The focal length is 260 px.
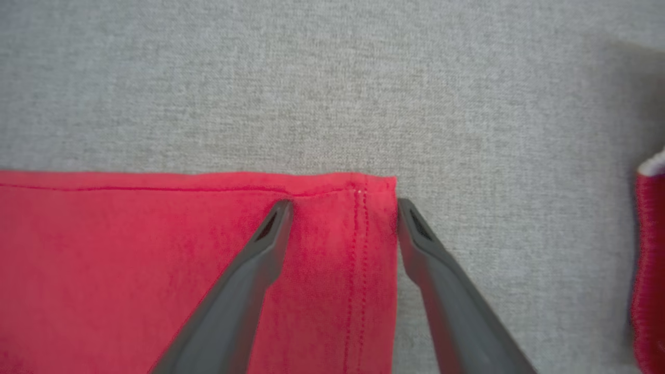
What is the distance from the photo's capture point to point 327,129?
10.7cm

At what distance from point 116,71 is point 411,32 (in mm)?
130

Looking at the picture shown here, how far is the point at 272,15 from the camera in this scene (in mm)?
112

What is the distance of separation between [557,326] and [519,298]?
0.022 meters

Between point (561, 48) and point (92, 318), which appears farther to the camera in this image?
point (561, 48)

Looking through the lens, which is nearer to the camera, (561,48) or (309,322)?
(309,322)

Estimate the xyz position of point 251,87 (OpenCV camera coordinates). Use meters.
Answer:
(-0.033, -0.041, 0.107)

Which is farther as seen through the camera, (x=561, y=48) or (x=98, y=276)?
(x=561, y=48)

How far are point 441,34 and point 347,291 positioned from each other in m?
0.120

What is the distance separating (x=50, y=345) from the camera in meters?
0.093

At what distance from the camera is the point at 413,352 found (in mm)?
100

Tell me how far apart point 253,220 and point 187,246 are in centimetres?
2.7

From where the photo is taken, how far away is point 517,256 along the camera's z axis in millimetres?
105

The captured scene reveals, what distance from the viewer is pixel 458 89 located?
112 millimetres

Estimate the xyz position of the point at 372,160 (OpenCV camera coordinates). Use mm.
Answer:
(17, -10, 106)

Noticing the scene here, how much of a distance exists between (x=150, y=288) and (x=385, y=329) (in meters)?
0.092

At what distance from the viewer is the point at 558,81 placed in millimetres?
116

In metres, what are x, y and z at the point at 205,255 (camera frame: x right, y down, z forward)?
(-0.048, 0.027, 0.099)

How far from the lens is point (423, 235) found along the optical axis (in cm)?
8.8

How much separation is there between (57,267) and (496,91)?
0.197m

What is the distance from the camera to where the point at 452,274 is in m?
0.071
